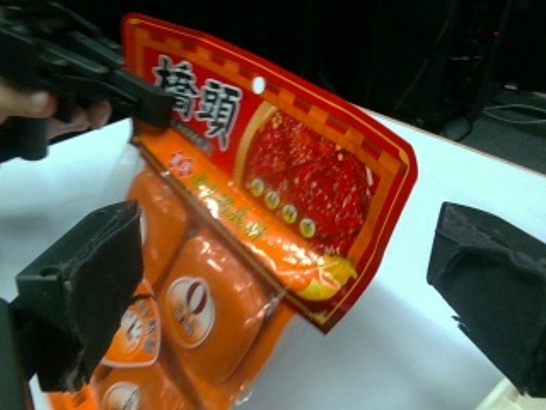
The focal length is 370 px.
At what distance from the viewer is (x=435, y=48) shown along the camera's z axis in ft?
4.728

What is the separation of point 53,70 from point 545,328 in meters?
0.240

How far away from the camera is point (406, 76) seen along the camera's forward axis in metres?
1.507

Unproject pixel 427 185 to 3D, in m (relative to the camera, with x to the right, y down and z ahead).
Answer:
(0.165, -0.021, 0.408)

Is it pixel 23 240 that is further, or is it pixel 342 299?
pixel 23 240

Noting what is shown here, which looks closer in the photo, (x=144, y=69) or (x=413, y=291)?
(x=144, y=69)

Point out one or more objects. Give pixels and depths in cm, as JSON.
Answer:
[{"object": "bag", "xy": [272, 197], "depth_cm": 19.0}]

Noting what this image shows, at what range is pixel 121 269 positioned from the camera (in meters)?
0.080

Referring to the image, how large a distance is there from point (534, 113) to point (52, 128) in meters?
2.104

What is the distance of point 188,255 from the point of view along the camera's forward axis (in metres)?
0.200

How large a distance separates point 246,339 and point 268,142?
0.097m

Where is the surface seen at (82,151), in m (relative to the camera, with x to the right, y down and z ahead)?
(-0.269, -0.076, 0.507)

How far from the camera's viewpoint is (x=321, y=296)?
0.556 feet

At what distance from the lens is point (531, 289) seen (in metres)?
0.068

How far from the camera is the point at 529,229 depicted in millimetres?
350

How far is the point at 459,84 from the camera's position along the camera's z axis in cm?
169.8

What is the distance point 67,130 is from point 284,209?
20.9 centimetres

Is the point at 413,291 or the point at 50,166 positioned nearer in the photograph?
the point at 413,291
